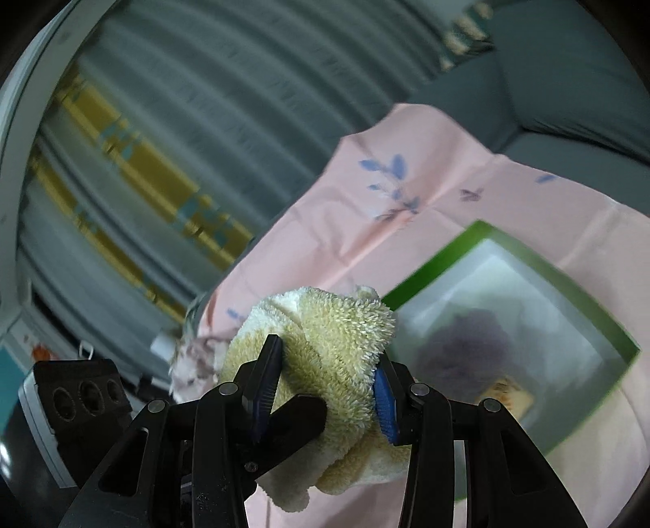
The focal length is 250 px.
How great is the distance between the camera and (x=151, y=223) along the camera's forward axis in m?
1.006

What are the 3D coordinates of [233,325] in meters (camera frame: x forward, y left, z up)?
(0.756, 0.288, -0.151)

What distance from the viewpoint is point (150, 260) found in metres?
1.047

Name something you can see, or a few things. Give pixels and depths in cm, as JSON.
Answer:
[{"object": "green box", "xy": [511, 317], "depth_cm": 23.4}, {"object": "small tan packet", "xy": [507, 393], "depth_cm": 16.1}]

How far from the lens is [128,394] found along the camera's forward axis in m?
1.686

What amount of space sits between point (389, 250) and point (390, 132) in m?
0.299

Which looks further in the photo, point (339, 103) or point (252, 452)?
point (339, 103)

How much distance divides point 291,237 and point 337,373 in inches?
23.14

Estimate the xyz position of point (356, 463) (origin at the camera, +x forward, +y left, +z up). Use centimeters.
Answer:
(9.3, -1.6, -8.6)

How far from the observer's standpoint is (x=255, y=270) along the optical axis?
2.318 ft

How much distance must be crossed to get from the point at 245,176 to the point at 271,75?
465 mm

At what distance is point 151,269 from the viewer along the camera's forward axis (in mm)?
1060

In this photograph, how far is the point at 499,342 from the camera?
229mm

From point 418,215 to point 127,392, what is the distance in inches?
107.03

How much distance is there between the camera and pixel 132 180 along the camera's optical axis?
0.894m

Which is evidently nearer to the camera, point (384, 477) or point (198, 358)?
point (384, 477)

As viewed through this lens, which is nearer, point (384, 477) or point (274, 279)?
point (384, 477)

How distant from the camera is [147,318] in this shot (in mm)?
1257
